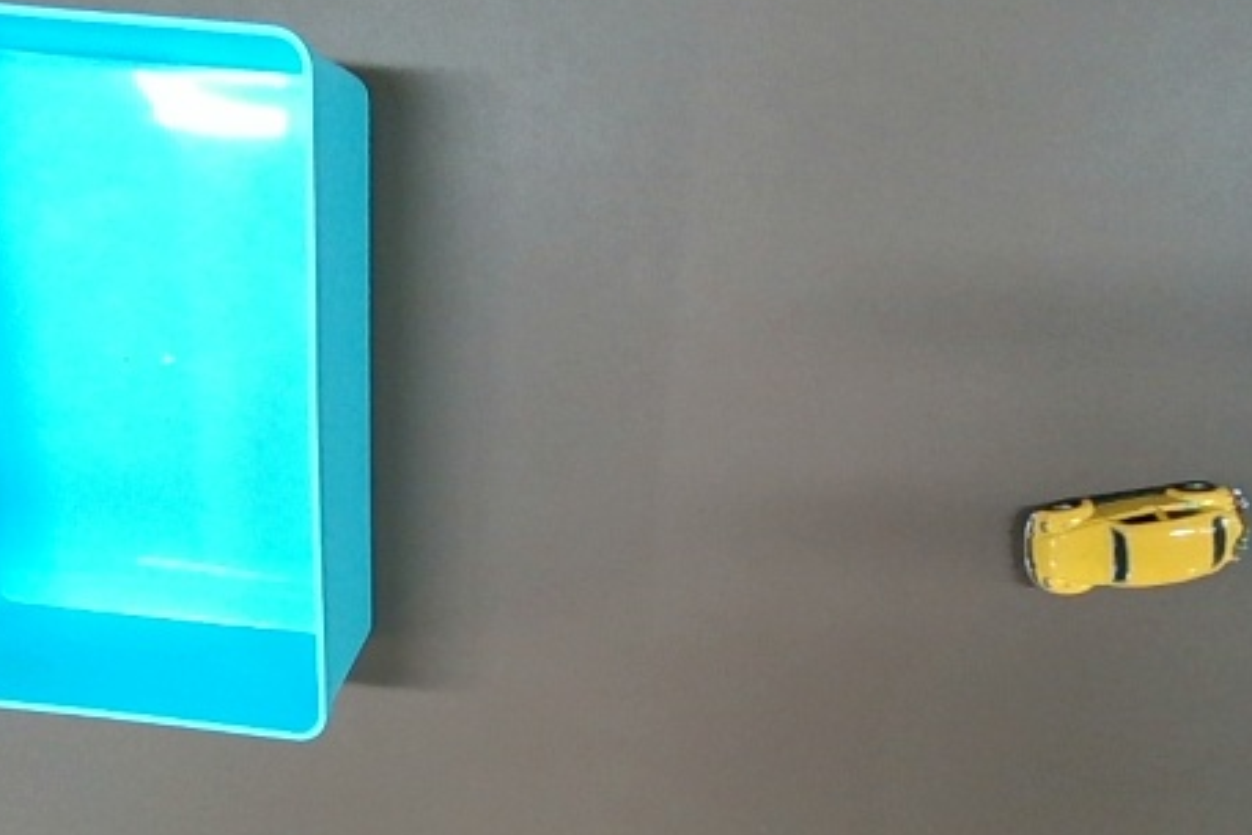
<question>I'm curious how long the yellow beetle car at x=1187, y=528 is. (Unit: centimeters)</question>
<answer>11.2 cm</answer>
